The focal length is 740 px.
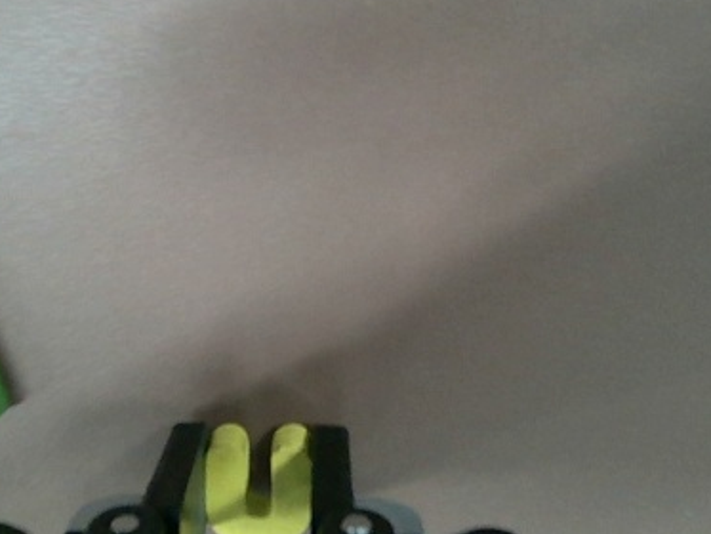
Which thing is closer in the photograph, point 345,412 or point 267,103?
point 267,103

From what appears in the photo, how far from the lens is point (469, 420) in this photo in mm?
164

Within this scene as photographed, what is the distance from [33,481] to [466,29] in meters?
0.14

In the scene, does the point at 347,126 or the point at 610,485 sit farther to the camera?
the point at 610,485

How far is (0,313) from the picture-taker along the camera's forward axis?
0.502 ft

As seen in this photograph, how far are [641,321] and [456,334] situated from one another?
3.8cm

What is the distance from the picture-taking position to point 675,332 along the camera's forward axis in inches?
6.27

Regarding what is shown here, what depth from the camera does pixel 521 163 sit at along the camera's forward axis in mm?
147

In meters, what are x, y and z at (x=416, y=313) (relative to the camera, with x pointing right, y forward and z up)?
(0.012, 0.156, -0.009)

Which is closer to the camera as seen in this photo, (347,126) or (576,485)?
(347,126)

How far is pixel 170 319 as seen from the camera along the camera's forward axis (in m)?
0.15

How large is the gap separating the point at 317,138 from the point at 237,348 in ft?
0.16

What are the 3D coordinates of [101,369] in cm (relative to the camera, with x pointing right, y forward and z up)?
(-5.5, 15.8, -2.2)

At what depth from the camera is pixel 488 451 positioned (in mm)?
166

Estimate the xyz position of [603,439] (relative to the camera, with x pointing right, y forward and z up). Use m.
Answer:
(0.053, 0.166, -0.037)

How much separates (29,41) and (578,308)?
0.12 metres

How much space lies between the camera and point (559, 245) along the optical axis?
6.01 inches

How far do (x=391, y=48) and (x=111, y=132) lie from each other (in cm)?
5.8

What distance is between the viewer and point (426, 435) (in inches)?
6.49

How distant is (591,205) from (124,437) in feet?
0.36

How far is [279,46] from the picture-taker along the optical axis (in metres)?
0.14
